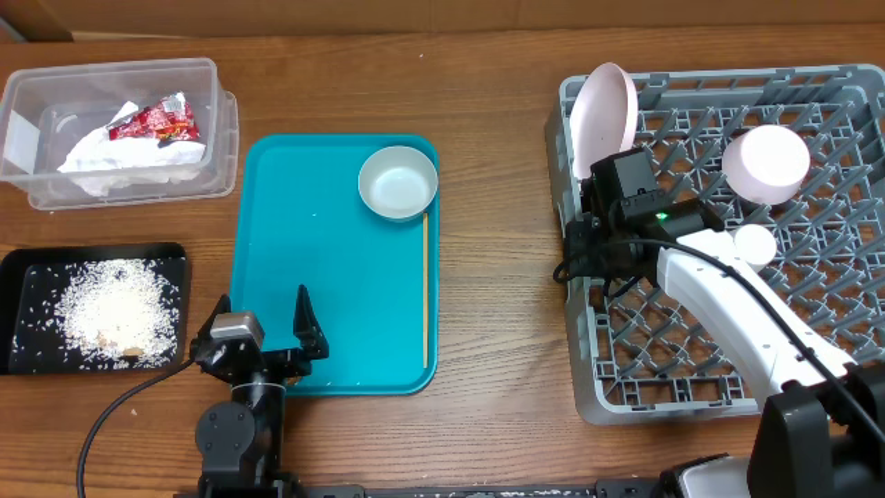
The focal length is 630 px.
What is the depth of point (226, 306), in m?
0.76
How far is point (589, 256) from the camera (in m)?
0.76
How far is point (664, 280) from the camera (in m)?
0.58
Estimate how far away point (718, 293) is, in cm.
51.6
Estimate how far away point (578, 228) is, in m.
0.77
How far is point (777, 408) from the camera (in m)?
0.42
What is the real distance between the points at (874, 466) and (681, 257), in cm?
20.6
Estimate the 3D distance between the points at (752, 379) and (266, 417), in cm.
47.1
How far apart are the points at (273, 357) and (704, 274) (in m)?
0.44
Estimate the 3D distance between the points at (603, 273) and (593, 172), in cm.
13.9
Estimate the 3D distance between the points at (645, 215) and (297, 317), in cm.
38.5
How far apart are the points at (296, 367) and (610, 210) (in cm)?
38.6
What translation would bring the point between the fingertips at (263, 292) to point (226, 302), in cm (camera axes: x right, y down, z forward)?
-4.6, 1.2, 0.3
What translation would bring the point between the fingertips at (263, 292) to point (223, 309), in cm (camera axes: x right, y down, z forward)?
-4.6, 1.9, -0.6
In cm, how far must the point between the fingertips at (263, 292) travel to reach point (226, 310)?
5.1
